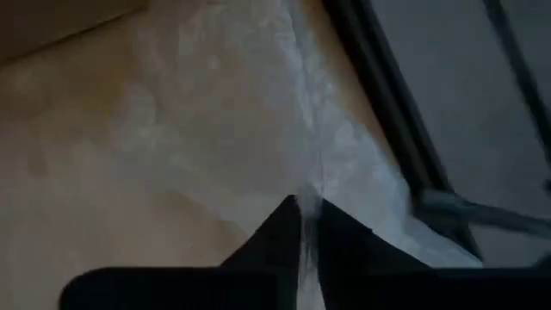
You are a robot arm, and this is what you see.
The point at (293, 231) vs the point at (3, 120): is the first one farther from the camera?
No

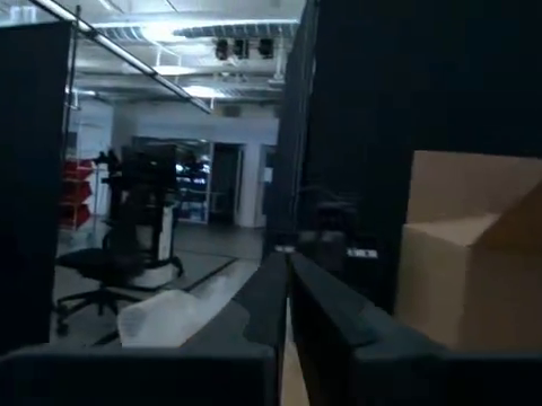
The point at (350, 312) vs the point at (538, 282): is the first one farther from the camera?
No

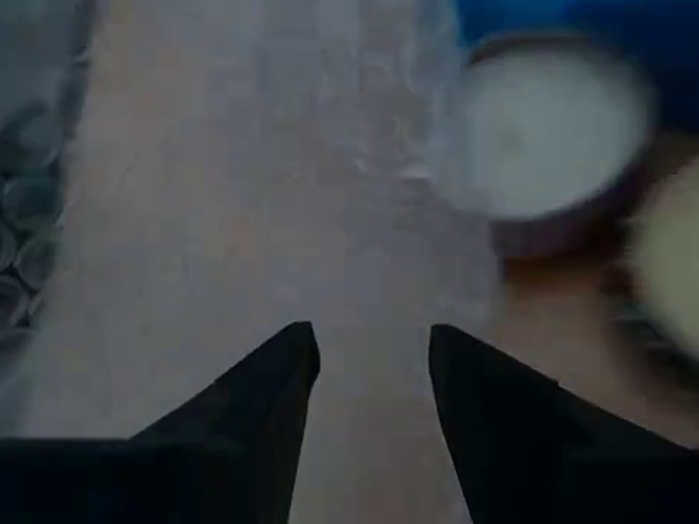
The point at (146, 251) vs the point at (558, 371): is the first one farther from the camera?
Yes

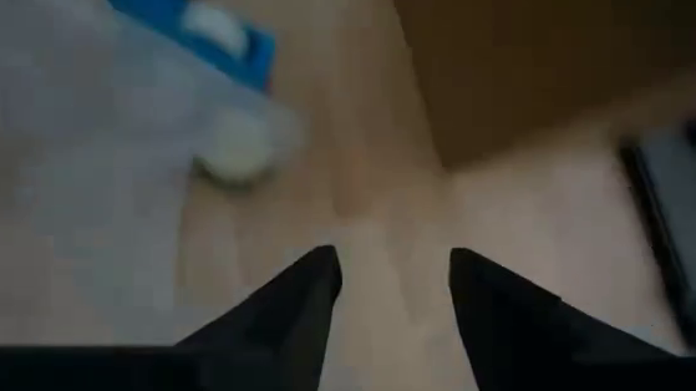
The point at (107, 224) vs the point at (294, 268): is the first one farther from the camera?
Yes

